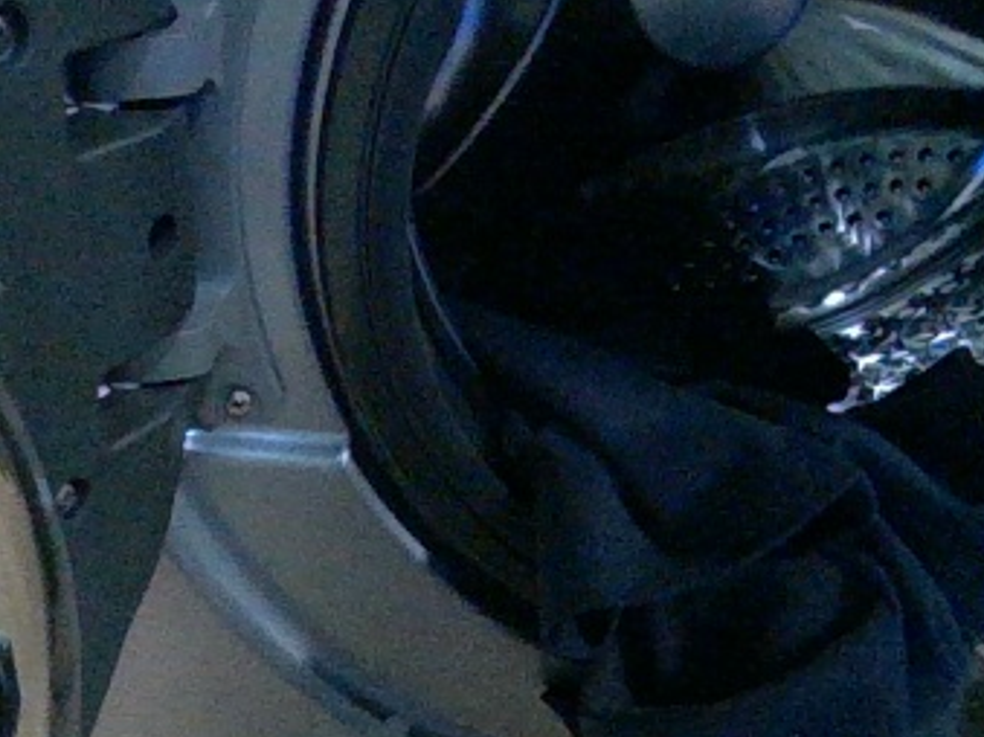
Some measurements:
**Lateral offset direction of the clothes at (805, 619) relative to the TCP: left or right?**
Right.

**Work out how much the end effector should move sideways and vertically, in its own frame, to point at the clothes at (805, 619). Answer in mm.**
Right: 129 millimeters and down: 159 millimeters.

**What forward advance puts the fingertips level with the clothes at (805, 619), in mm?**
212 millimeters.

